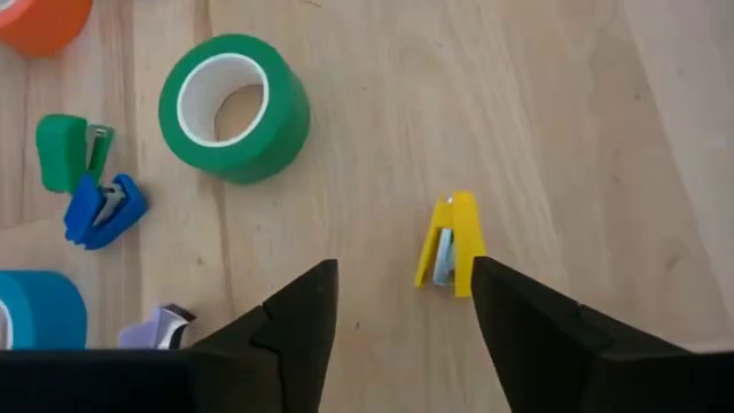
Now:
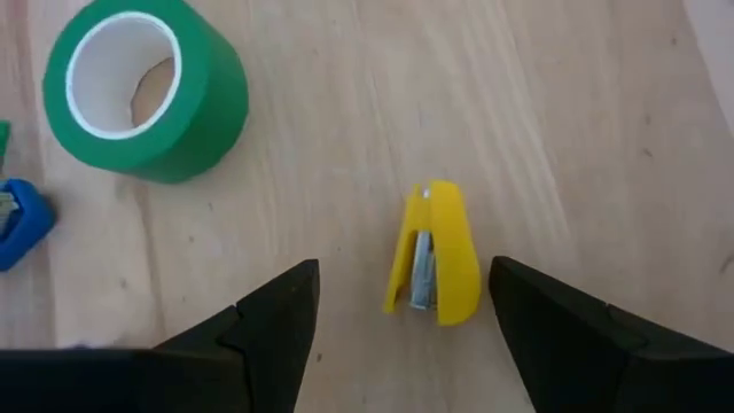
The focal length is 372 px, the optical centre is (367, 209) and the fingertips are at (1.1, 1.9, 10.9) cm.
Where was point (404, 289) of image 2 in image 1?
[429, 271]
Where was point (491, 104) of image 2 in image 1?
[500, 136]
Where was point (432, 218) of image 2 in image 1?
[454, 219]
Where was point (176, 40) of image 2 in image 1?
[265, 77]
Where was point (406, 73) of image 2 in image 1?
[435, 110]
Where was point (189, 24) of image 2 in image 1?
[276, 66]
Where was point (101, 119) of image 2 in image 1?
[199, 131]
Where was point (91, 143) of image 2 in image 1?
[193, 149]
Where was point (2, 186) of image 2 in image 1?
[113, 179]
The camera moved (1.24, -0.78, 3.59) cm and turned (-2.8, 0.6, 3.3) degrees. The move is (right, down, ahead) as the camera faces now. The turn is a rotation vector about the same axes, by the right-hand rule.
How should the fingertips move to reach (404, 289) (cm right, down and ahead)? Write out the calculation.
In image 1: (429, 271)
Lens distortion: small
Corrected for the turn = (429, 271) rotated by (2.8, -0.6, -3.3) degrees = (428, 249)
Shift in y = 249 - 289 = -40 px
Pixels from centre = 249 - 209 = 40 px
Depth = (focal length * move down - pixels from centre * move ahead) / shift = (372 * (-0.78) - 40 * 3.59) / (-40) = (-290.16 - 143.6) / (-40) = -433.76 / (-40) = 10.8 cm
Right of the camera = (x - centre x) * depth / focal length = (404 - 367) * 10.8 / 372 = 1.1 cm
Down from the camera = (y - centre y) * depth / focal length = (289 - 209) * 10.8 / 372 = 2.3 cm
Offset = (right, down, depth) - fingertips = (1.1, 2.3, 10.8) - (1.1, 1.9, 10.9) = (0.0, 0.4, -0.1) cm
Would the fingertips close on that exact spot? yes
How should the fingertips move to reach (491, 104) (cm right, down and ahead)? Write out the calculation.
In image 1: (500, 136)
Lens distortion: small
Corrected for the turn = (500, 136) rotated by (2.8, -0.6, -3.3) degrees = (492, 110)
Shift in y = 110 - 104 = 6 px, too small to triangulate
Estimated depth ~ 11.9 cm
Right of the camera = (x - centre x) * depth / focal length = (491 - 367) * 11.9 / 372 = 4.0 cm
Down from the camera = (y - centre y) * depth / focal length = (104 - 209) * 11.9 / 372 = -3.4 cm
Offset = (right, down, depth) - fingertips = (4.0, -3.4, 11.9) - (1.1, 1.9, 10.9) = (2.9, -5.3, 1.0) cm
Would the fingertips close on that exact spot? no
